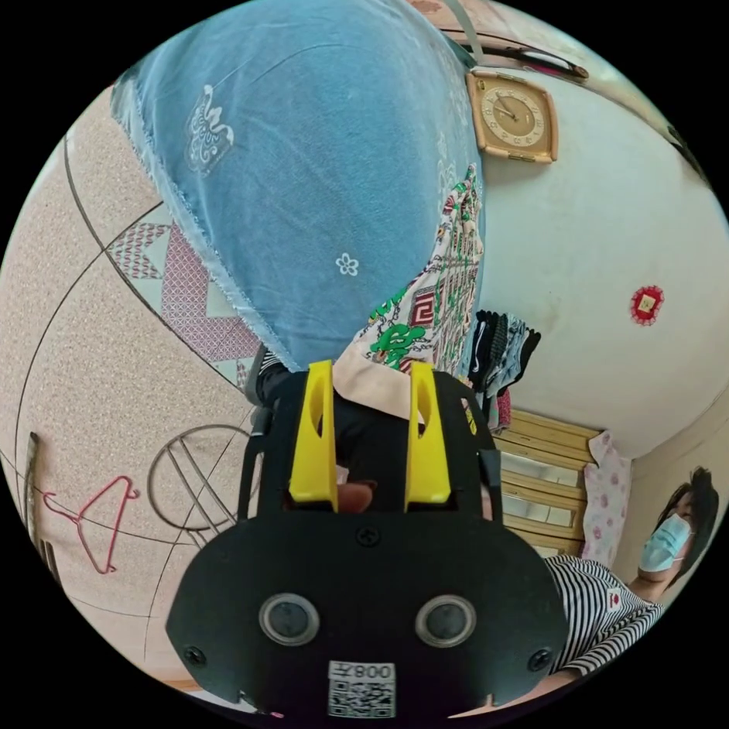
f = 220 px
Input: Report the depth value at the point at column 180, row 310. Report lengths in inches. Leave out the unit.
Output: 15.7
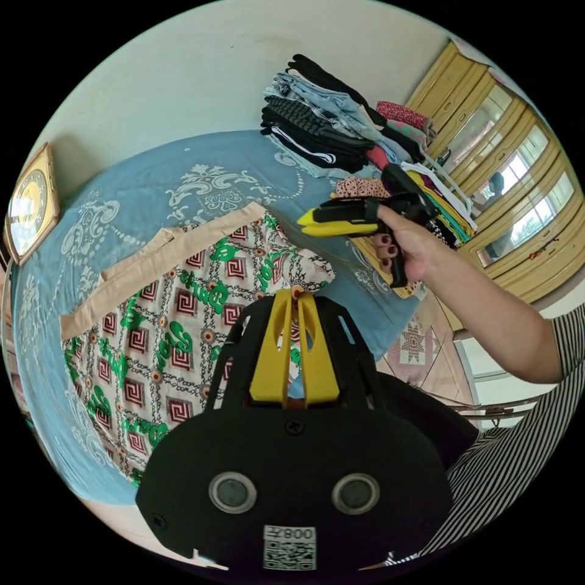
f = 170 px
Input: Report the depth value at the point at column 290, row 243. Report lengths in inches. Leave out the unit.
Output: 13.1
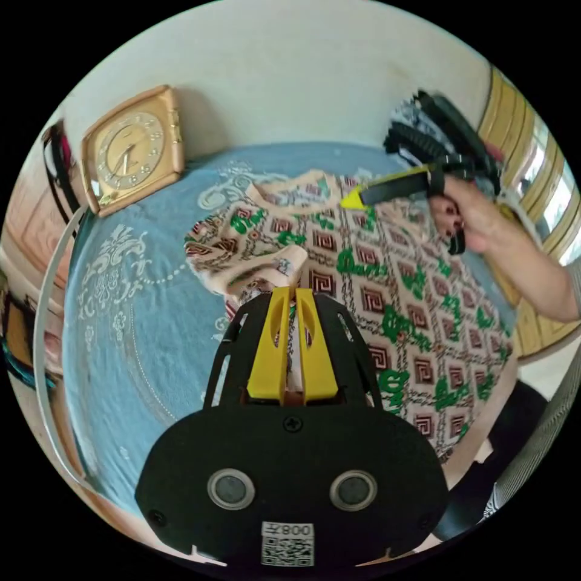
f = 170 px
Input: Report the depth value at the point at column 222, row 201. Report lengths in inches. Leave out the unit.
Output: 12.9
